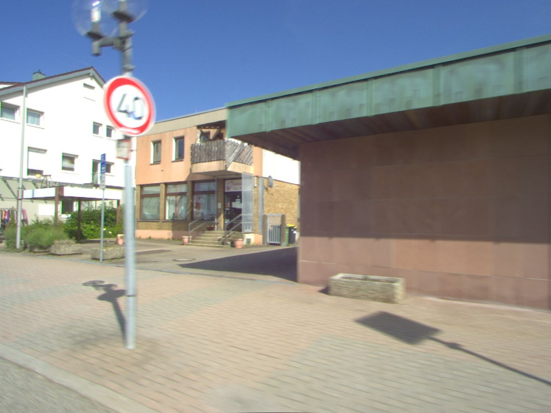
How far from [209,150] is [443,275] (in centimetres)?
1338

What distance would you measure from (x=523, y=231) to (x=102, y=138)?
2916 cm

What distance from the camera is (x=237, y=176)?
18826 mm

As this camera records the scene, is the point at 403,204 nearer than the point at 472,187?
No

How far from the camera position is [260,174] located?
18213 mm

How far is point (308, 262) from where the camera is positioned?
7.06 metres

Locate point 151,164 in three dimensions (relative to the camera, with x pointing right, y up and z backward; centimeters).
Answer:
(-841, 274, -2290)

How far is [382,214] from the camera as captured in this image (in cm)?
634

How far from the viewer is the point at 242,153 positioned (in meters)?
17.7

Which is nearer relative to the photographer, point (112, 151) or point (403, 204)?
point (403, 204)

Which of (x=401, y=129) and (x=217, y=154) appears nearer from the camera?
(x=401, y=129)

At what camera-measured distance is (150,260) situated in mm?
11903

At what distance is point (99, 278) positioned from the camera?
8123mm

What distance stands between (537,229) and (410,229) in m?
1.80

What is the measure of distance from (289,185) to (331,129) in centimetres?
1459

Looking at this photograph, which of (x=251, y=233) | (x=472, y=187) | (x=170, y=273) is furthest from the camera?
(x=251, y=233)

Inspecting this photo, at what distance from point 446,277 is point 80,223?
20255 mm

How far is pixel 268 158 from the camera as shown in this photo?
1869 centimetres

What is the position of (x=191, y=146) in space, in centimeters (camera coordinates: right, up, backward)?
(-518, 358, -2102)

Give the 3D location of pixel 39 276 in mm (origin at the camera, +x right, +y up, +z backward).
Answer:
(-5907, -1680, -8408)

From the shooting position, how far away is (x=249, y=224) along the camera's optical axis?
18.1 metres

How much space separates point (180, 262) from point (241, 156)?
25.5 feet

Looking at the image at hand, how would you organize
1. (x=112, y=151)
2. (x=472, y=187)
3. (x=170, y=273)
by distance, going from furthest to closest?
(x=112, y=151)
(x=170, y=273)
(x=472, y=187)
